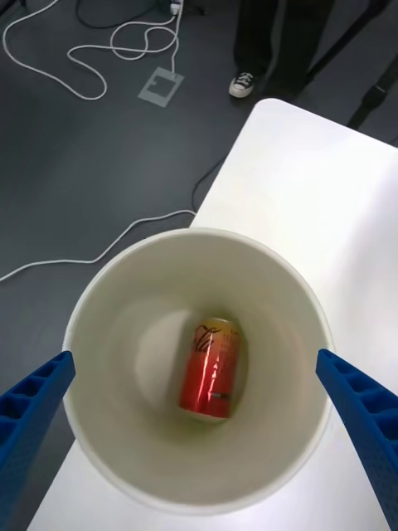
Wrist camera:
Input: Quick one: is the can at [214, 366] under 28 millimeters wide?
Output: no
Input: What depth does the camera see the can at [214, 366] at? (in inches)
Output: 14.8 inches
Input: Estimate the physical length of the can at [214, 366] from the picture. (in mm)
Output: 112 millimeters
